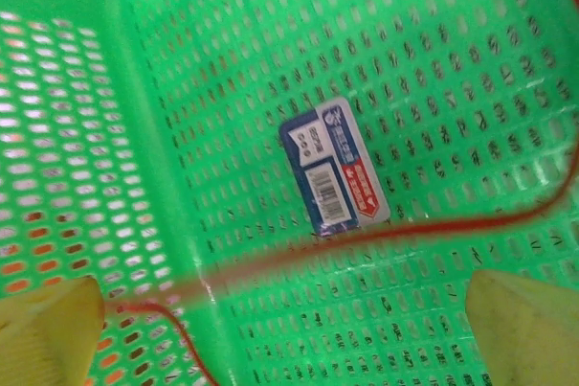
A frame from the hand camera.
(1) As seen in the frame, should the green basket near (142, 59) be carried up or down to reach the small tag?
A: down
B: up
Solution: A
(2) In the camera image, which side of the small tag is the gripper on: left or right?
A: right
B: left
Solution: B
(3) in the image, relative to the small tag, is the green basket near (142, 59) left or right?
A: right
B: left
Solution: B
